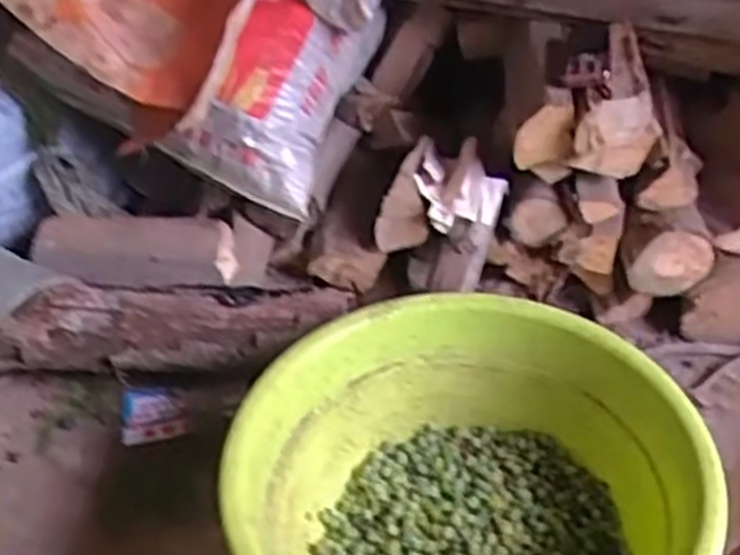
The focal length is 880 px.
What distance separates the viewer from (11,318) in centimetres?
110.3

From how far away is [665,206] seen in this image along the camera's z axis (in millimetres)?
1057

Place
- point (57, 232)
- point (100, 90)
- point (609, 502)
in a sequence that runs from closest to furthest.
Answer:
point (609, 502) → point (100, 90) → point (57, 232)

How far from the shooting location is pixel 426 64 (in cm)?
126.7

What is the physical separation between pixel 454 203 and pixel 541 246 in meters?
0.132

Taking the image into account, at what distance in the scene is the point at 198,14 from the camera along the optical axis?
3.303 feet

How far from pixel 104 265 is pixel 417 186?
17.22 inches

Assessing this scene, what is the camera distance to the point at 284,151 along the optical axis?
42.17 inches

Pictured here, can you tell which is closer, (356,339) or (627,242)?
(356,339)

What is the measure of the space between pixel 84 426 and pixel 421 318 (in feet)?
1.567

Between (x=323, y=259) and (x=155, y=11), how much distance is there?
14.33 inches

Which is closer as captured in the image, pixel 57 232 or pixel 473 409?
pixel 473 409

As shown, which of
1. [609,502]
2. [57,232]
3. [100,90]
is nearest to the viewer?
[609,502]

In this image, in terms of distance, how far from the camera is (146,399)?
1162mm

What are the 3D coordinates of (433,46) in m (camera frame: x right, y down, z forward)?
(0.087, -0.319, 1.215)

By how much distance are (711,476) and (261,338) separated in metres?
0.538

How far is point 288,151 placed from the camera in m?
1.071

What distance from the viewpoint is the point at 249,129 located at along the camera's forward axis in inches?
41.16

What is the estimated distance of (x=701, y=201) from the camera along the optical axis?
105.6cm

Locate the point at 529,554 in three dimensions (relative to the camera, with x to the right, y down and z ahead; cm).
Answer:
(16.4, 28.4, 90.1)

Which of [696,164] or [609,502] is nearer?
[609,502]

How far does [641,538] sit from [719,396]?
27.6 cm

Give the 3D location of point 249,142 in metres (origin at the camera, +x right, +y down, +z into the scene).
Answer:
(-0.142, -0.160, 1.051)
